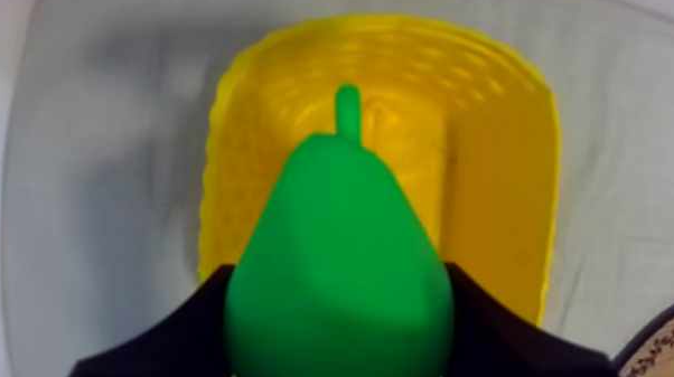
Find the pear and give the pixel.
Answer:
(336, 277)

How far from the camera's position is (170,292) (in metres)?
0.34

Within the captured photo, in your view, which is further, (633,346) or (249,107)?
(633,346)

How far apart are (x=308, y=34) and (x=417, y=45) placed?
0.221 ft

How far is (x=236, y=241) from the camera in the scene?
0.811 ft

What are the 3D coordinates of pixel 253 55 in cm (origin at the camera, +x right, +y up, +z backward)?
(-4.4, 7.1, -22.1)

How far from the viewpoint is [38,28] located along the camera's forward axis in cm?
35.2

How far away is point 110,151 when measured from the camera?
34.6cm

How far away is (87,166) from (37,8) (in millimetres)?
199

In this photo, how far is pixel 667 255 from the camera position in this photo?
32.8 centimetres

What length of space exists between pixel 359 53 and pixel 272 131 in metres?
0.08

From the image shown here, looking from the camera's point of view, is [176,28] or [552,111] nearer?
[552,111]

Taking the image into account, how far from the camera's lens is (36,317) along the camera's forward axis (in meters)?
0.35

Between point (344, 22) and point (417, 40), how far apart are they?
4.6 cm

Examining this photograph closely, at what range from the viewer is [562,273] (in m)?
0.33

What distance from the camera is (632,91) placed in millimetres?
337

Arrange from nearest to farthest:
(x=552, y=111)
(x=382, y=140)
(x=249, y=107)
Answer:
1. (x=552, y=111)
2. (x=249, y=107)
3. (x=382, y=140)

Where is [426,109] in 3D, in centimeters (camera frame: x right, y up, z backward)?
(6.6, 5.9, -31.4)
